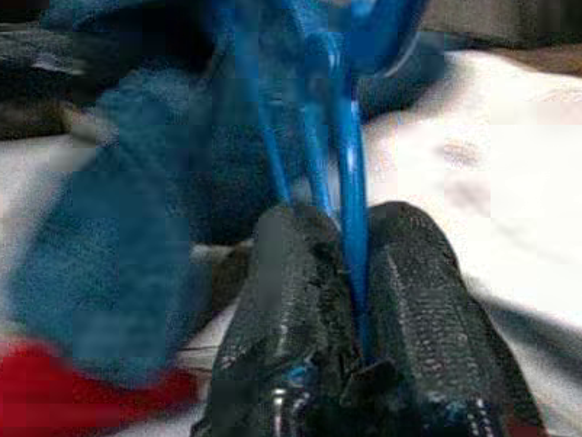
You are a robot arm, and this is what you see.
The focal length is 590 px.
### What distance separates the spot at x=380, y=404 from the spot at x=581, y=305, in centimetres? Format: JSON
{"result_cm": 21.2}

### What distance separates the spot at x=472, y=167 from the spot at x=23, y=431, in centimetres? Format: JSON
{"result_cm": 27.4}

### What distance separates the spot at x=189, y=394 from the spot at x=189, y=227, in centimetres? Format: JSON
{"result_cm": 10.5}

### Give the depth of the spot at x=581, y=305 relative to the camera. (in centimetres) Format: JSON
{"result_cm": 24.2}

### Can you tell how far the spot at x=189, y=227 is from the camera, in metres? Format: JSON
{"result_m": 0.272}

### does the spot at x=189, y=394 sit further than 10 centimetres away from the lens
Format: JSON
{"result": true}

